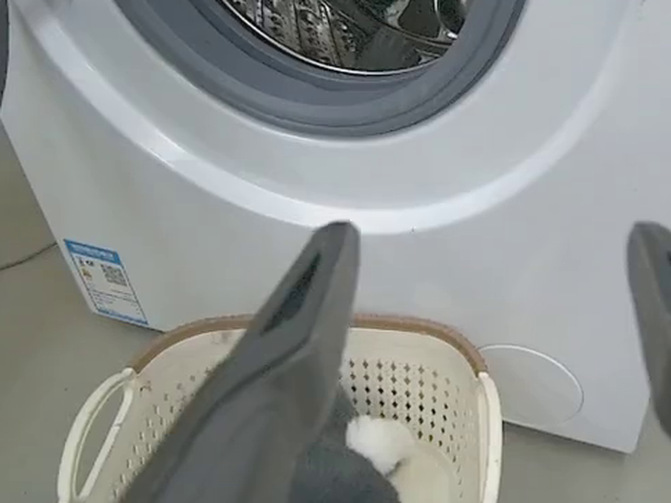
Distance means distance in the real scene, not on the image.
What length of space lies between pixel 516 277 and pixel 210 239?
0.947ft

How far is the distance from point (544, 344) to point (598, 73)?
0.247m

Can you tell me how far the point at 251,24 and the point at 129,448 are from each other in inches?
14.57

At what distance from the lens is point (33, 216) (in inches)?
41.89

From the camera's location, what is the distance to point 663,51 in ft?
1.175

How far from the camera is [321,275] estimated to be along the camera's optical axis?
0.327 feet

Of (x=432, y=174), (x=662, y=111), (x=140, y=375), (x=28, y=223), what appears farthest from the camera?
(x=28, y=223)

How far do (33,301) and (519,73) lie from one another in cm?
70.9

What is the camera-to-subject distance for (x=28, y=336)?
2.873 feet

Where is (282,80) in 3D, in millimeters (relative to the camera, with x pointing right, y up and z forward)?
(-41, 138, 557)

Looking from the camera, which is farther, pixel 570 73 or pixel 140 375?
pixel 140 375

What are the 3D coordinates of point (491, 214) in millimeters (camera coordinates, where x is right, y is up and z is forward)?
(116, 27, 493)

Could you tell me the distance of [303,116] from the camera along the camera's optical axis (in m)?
0.539

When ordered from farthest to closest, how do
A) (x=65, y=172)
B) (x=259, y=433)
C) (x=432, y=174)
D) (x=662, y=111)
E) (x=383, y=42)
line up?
(x=383, y=42) > (x=65, y=172) > (x=432, y=174) > (x=662, y=111) > (x=259, y=433)

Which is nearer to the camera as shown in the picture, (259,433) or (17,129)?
(259,433)

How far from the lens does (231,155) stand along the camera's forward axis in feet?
1.969

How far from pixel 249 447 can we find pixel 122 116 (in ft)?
1.898

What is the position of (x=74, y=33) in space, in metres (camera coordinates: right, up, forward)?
(-0.209, 0.178, 0.589)

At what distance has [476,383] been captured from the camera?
55.1 cm

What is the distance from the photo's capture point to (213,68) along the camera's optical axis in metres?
0.554

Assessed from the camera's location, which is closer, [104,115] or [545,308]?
[545,308]

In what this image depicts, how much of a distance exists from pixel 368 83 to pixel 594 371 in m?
0.303

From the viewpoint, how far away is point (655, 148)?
39.9cm
